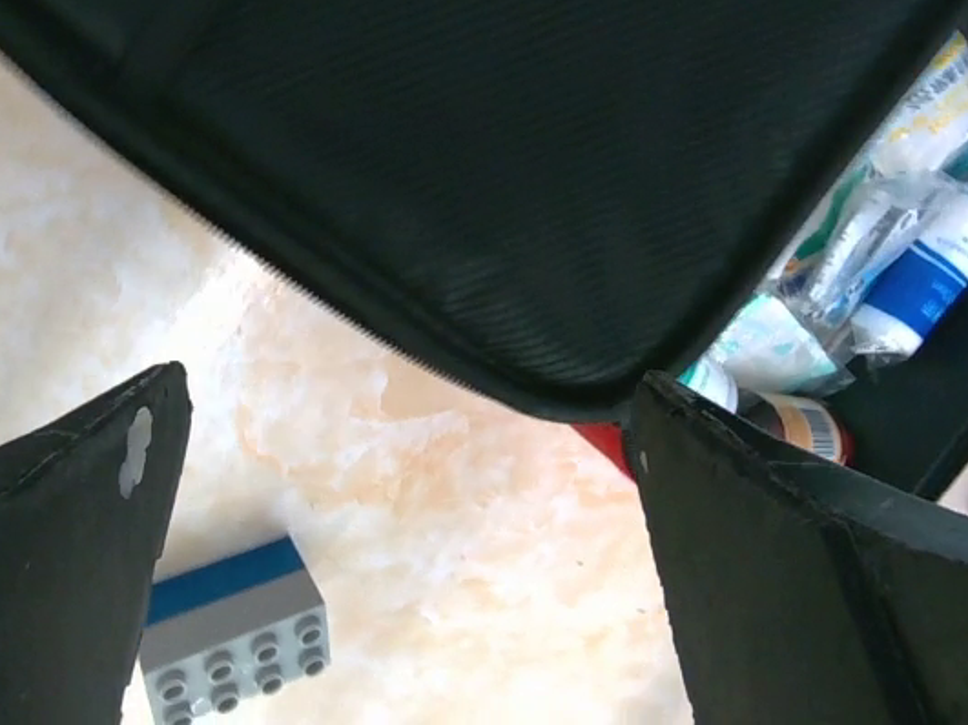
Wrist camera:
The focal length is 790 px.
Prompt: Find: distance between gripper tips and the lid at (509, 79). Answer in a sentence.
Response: From the fingertips, the distance to the lid at (509, 79) comes to 86 mm.

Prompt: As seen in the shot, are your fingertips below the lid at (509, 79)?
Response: Yes.

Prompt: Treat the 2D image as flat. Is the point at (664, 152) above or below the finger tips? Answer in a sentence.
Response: In the 2D image, the point at (664, 152) is above the finger tips.

